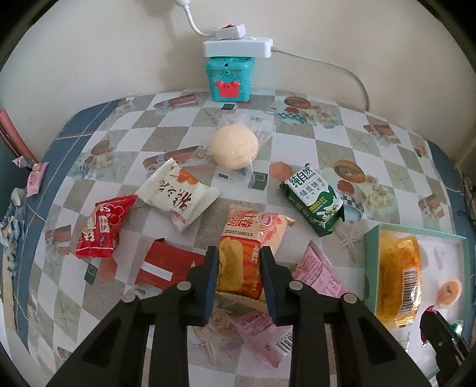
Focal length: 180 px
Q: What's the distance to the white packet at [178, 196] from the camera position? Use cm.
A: Approx. 18.7 centimetres
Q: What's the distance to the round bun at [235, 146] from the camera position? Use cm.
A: Approx. 19.6 centimetres
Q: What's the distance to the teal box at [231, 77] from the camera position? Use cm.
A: Approx. 25.5 centimetres
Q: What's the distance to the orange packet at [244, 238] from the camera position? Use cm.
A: Approx. 13.1 centimetres
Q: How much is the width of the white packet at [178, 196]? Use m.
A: Approx. 0.051 metres
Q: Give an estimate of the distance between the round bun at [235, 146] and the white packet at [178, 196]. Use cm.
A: Approx. 8.3 centimetres
